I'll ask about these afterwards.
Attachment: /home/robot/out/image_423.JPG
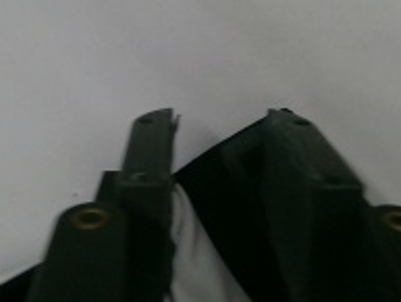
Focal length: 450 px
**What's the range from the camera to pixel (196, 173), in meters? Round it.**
That's 0.09 metres.

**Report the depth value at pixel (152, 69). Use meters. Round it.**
Estimated at 0.13 metres.

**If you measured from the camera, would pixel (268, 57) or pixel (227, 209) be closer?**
Pixel (227, 209) is nearer the lens.

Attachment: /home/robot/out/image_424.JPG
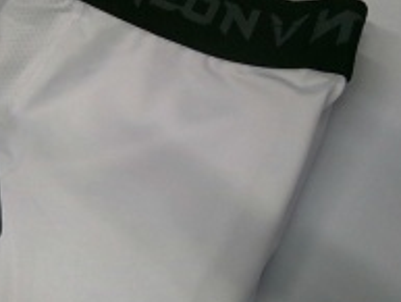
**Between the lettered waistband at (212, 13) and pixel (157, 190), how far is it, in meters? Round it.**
0.08 metres

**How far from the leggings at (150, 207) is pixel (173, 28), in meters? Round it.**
Around 0.08 metres, point to point.

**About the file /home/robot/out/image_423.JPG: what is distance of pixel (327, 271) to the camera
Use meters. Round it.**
Depth: 0.07 metres.

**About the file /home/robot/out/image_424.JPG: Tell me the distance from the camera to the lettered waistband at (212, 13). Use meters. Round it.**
The depth is 0.20 metres.

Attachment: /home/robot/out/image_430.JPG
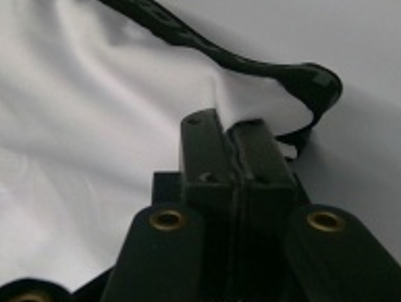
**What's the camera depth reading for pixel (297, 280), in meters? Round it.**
That's 0.07 metres.

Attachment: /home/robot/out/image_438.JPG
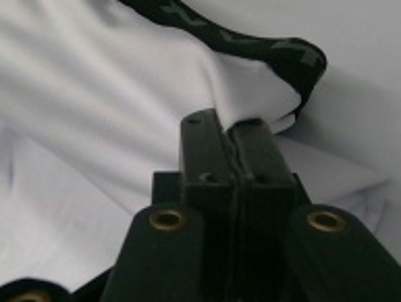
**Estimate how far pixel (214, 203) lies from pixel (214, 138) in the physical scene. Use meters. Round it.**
Around 0.02 metres.

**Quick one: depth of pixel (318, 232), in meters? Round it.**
Roughly 0.07 metres from the viewpoint.

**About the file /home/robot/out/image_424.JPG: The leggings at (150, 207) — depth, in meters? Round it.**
0.18 metres.

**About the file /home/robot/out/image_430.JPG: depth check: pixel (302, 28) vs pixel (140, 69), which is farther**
Pixel (302, 28).

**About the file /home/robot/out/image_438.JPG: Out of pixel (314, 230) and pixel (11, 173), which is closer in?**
It's pixel (314, 230).

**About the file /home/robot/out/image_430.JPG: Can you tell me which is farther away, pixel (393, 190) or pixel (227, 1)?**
Pixel (227, 1) is farther.

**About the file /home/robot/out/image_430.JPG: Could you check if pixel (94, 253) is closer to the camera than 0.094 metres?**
no

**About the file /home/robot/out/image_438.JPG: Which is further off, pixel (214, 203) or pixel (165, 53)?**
It would be pixel (165, 53).

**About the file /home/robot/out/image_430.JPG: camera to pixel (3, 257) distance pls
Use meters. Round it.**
It's about 0.21 metres away.

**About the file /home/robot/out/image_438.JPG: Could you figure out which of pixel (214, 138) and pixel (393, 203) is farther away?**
Pixel (393, 203), by depth.

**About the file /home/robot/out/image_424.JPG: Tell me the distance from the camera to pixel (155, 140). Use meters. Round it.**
Pixel (155, 140) sits about 0.20 metres away.

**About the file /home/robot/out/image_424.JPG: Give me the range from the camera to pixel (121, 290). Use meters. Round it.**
Estimated at 0.17 metres.

